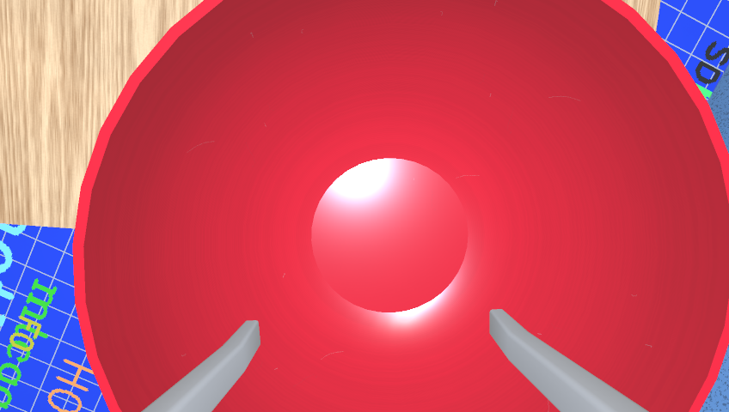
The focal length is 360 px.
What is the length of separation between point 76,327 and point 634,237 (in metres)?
0.254

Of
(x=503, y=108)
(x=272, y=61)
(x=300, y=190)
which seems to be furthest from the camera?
(x=300, y=190)

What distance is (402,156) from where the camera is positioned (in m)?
0.171

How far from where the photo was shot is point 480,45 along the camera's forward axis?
0.128 m

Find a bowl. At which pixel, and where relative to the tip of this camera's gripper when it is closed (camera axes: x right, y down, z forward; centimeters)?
(406, 207), offset (1.7, -4.3, 4.5)

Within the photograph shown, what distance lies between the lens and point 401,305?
0.588 ft

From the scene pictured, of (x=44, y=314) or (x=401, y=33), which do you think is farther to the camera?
(x=44, y=314)

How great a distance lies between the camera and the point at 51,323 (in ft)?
0.596

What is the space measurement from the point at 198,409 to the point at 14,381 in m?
0.171

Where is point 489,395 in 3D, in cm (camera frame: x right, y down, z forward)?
(5.4, 8.1, 15.5)

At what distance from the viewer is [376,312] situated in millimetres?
179

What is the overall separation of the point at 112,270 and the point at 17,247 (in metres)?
0.117

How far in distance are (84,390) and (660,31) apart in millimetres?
337

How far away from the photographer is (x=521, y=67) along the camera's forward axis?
12.9cm

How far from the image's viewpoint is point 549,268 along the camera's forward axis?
158 millimetres

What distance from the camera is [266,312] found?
0.163 m

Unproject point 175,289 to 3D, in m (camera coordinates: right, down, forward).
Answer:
(-0.069, 0.031, 0.133)

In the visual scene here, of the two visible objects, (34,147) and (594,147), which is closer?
(594,147)
